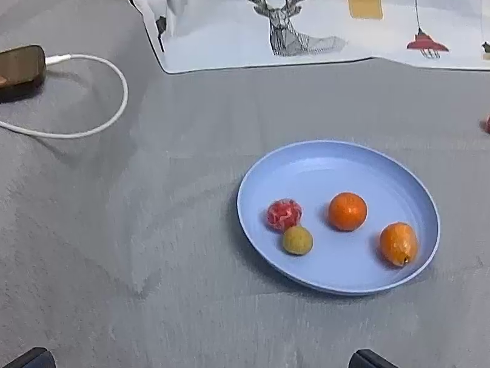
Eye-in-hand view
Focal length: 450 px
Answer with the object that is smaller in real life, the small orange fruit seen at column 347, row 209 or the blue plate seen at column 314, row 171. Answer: small orange fruit
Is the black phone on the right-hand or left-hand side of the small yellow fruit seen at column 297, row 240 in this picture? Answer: left
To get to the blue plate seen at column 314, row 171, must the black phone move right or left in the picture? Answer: right
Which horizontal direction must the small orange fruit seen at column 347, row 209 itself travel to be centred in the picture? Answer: left
